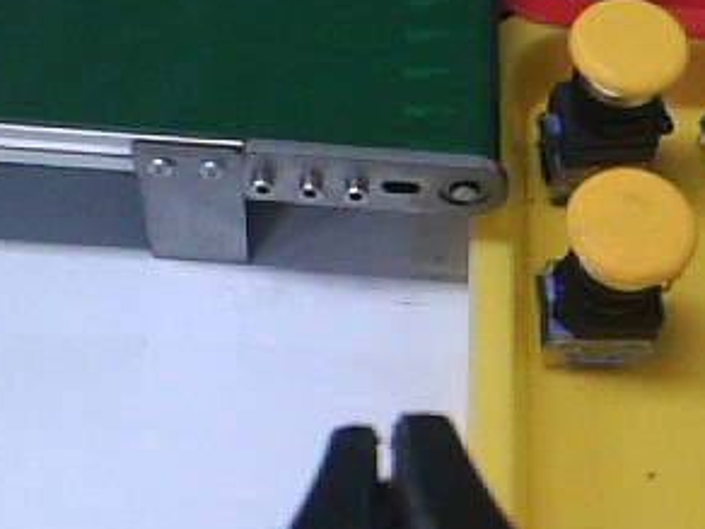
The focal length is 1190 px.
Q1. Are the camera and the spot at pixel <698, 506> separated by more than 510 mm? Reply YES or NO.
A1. NO

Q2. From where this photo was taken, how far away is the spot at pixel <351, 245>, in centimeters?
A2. 42 cm

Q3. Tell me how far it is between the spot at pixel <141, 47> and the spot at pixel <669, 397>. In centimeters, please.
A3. 20 cm

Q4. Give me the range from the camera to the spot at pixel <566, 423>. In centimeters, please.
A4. 39 cm

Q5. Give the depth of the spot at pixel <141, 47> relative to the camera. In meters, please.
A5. 0.37 m

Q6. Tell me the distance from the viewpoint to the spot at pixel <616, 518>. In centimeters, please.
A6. 37 cm

